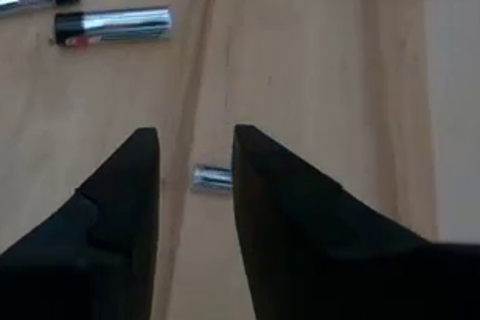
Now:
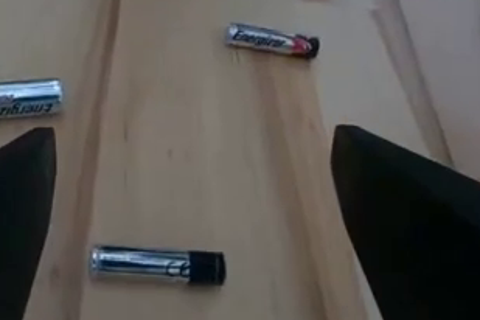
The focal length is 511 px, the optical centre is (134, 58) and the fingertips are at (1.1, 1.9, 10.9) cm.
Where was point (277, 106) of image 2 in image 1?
[380, 36]
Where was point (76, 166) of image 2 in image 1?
[181, 90]
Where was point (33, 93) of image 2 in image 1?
[144, 21]
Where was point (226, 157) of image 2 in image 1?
[322, 86]
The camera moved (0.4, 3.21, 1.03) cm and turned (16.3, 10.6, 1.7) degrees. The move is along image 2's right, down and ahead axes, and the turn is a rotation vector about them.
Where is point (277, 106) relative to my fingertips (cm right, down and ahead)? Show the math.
Same point in image 1: (380, 36)
Lens distortion: small
With the camera's turn undone = (380, 36) rotated by (-16.3, -10.6, -1.7) degrees = (278, 175)
Shift in y = 175 − 106 = 69 px
Pixels from centre = 175 − 58 = 117 px
Depth = (focal length × move down − pixels from centre × move ahead) ÷ shift = (511 × 3.21 − 117 × 1.03) ÷ 69 = (1640.31 − 120.51) ÷ 69 = 1519.8 ÷ 69 = 22.0 cm
Right of the camera = (x − centre x) × depth ÷ focal length = (277 − 134) × 22.0 ÷ 511 = 6.2 cm
Down from the camera = (y − centre y) × depth ÷ focal length = (106 − 58) × 22.0 ÷ 511 = 2.1 cm
From the fingertips = (right, down, depth) − fingertips = (6.2, 2.1, 22.0) − (1.1, 1.9, 10.9) = (5.1, 0.2, 11.1) cm
Between the fingers? no
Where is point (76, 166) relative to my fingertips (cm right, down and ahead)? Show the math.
Same point in image 1: (181, 90)
Lens distortion: small
With the camera's turn undone = (181, 90) rotated by (-16.3, -10.6, -1.7) degrees = (89, 243)
Shift in y = 243 − 166 = 77 px
Pixels from centre = 243 − 58 = 185 px
Depth = (focal length × move down − pixels from centre × move ahead) ÷ shift = (511 × 3.21 − 185 × 1.03) ÷ 77 = (1640.31 − 190.55) ÷ 77 = 1449.76 ÷ 77 = 18.8 cm
Right of the camera = (x − centre x) × depth ÷ focal length = (76 − 134) × 18.8 ÷ 511 = -2.1 cm
Down from the camera = (y − centre y) × depth ÷ focal length = (166 − 58) × 18.8 ÷ 511 = 4.0 cm
From the fingertips = (right, down, depth) − fingertips = (-2.1, 4.0, 18.8) − (1.1, 1.9, 10.9) = (-3.2, 2.1, 7.9) cm
Between the fingers? no
